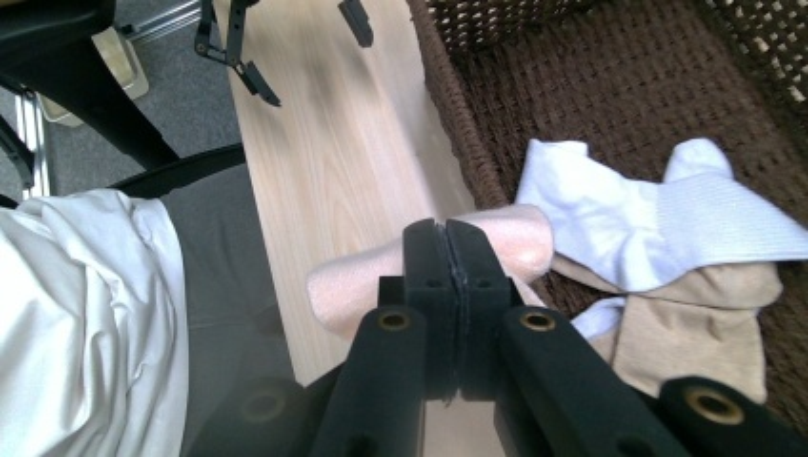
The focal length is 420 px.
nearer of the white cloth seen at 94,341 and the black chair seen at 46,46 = white cloth
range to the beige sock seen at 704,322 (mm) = 269
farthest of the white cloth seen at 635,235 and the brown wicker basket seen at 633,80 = brown wicker basket
